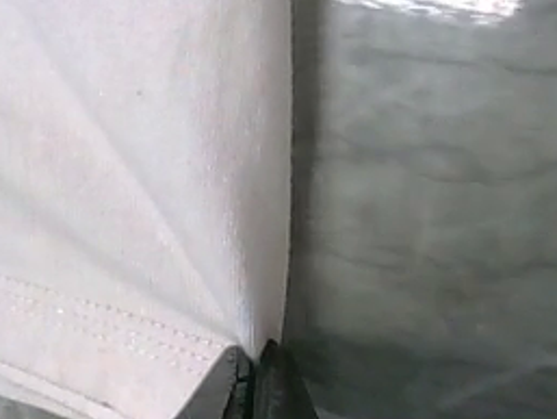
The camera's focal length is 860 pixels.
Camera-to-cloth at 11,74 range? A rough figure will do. approximately 15 centimetres
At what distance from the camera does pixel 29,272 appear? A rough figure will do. approximately 17 centimetres
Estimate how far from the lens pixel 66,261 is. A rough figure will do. approximately 17 centimetres
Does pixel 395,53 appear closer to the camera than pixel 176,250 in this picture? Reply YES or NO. YES
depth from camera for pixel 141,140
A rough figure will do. approximately 14 centimetres
